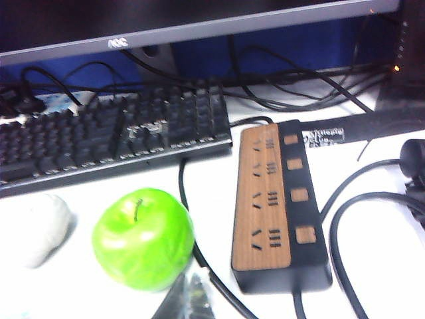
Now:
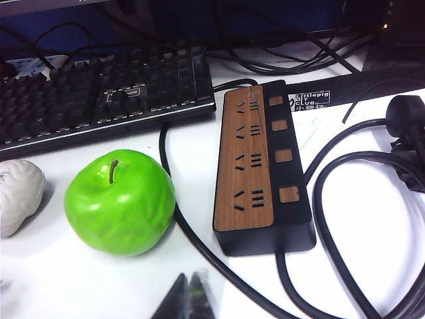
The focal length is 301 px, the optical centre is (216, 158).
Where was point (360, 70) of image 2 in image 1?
[373, 109]
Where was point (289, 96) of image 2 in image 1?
[303, 132]
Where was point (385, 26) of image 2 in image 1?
[396, 68]
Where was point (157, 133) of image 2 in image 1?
[177, 167]
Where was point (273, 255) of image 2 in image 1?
[290, 295]
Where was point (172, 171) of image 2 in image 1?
[189, 205]
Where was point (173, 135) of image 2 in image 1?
[191, 170]
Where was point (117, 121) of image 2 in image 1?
[139, 156]
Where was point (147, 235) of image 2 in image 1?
[168, 272]
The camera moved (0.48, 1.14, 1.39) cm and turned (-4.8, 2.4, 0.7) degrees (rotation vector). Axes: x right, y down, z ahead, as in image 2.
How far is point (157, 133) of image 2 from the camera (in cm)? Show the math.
Match in image 1: (177, 167)
Lens distortion: small
With the camera's turn undone = (177, 167) rotated by (4.8, -2.4, -0.7) degrees = (164, 142)
Disparity in y = 142 - 133 = 9 px, too small to triangulate
Estimated depth ~ 36.6 cm
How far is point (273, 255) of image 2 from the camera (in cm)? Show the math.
Match in image 1: (290, 295)
Lens distortion: small
With the camera's turn undone = (290, 295) rotated by (4.8, -2.4, -0.7) degrees = (276, 264)
Disparity in y = 264 - 255 = 9 px, too small to triangulate
Estimated depth ~ 23.1 cm
